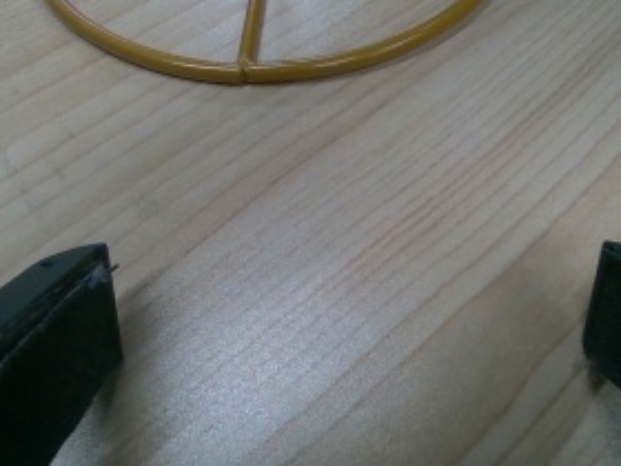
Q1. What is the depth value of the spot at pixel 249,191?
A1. Approximately 117 mm

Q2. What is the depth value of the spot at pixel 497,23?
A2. Approximately 142 mm

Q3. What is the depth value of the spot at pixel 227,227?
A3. Approximately 112 mm

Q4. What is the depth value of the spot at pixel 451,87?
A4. Approximately 131 mm

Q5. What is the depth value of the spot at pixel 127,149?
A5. Approximately 122 mm

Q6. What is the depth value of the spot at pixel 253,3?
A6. Approximately 141 mm

